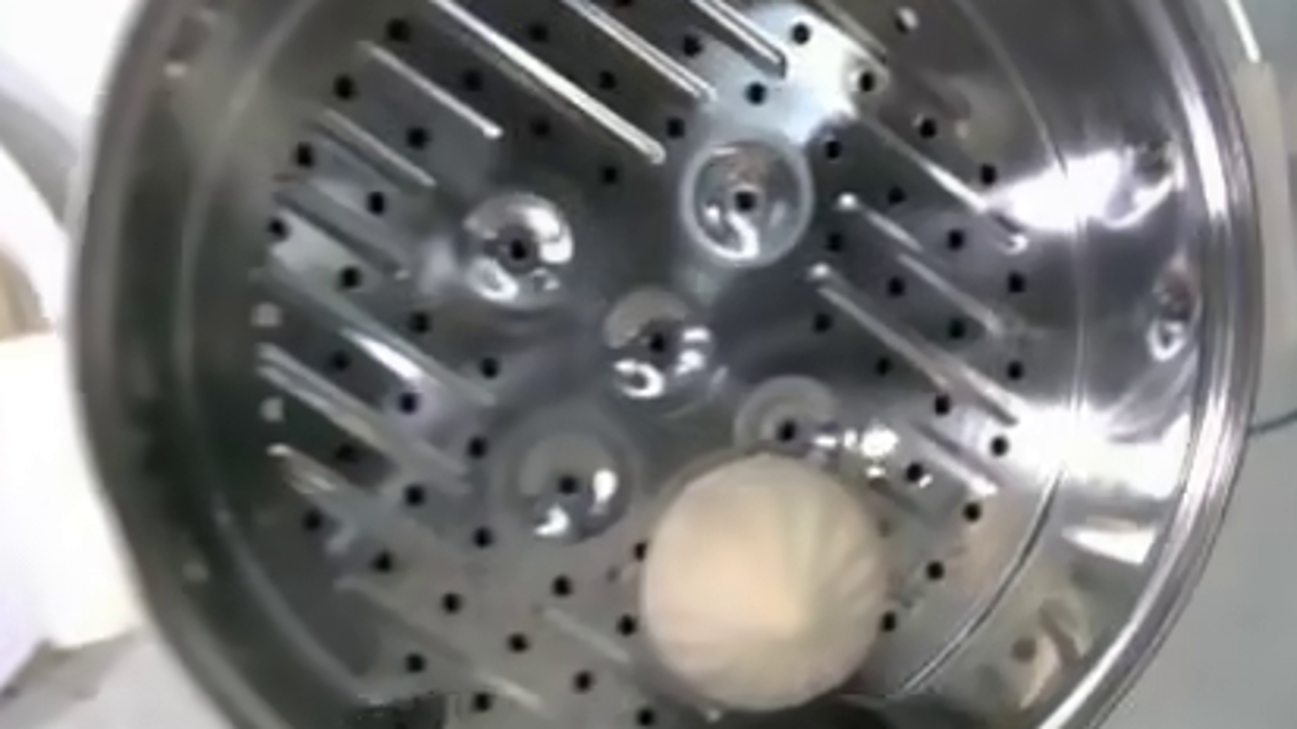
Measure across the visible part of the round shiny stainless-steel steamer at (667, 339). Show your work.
True span: about 29.2 cm
Opposite edges: (80, 339), (1254, 339)
Span in pixels = 1254 - 80 = 1174 px
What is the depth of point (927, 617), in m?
0.342
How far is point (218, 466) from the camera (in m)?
0.307
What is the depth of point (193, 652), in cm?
24.7
